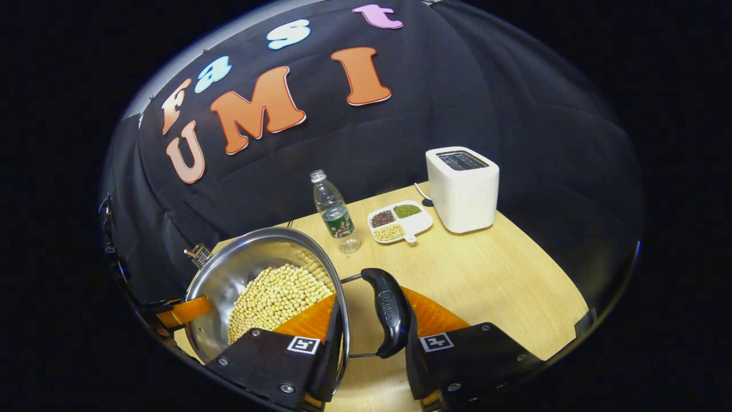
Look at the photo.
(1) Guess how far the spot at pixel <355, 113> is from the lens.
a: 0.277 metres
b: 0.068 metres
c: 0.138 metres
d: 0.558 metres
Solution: d: 0.558 metres
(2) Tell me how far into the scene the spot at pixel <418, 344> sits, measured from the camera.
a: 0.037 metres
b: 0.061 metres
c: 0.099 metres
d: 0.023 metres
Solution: b: 0.061 metres
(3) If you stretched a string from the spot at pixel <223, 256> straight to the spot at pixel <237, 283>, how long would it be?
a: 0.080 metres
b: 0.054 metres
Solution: b: 0.054 metres
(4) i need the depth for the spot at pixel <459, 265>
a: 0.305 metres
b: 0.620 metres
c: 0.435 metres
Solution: a: 0.305 metres
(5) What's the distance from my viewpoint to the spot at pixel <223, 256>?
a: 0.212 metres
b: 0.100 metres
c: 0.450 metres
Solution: a: 0.212 metres
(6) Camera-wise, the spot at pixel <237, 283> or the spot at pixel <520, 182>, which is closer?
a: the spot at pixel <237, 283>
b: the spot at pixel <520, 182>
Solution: a: the spot at pixel <237, 283>
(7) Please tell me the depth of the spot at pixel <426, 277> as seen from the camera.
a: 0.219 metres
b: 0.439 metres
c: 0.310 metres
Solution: c: 0.310 metres
